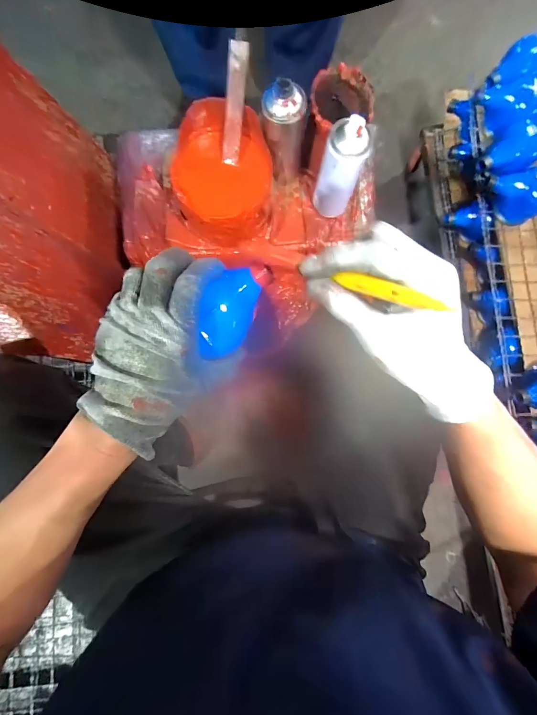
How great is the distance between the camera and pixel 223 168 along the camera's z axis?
55.0 cm

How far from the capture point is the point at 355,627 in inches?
8.85

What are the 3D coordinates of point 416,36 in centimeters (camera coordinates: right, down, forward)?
(41.6, -90.5, 96.4)

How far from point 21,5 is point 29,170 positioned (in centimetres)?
71.9

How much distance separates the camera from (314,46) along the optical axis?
74.5 cm

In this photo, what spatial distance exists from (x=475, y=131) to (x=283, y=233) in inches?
17.25

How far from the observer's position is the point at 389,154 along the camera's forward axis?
890 mm

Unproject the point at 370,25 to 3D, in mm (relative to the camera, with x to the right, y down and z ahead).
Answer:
(278, -911, 938)

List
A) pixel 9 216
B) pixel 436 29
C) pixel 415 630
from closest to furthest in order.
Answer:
1. pixel 415 630
2. pixel 9 216
3. pixel 436 29

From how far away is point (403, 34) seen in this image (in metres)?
0.96

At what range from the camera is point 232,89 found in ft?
1.61

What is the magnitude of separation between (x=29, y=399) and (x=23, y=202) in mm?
327

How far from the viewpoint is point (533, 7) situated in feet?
3.28

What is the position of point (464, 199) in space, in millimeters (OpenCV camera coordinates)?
(439, -355, 767)

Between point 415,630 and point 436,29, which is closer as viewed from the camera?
point 415,630

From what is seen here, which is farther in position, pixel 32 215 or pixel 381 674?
pixel 32 215

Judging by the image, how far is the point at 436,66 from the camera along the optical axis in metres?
0.97

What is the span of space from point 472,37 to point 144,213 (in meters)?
1.11

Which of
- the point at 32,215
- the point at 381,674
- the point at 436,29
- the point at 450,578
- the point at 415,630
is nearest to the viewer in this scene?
the point at 381,674

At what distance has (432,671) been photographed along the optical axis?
198 millimetres

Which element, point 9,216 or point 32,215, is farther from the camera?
point 32,215

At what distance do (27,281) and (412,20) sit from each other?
4.011 feet

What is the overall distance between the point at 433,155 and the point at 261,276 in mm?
732
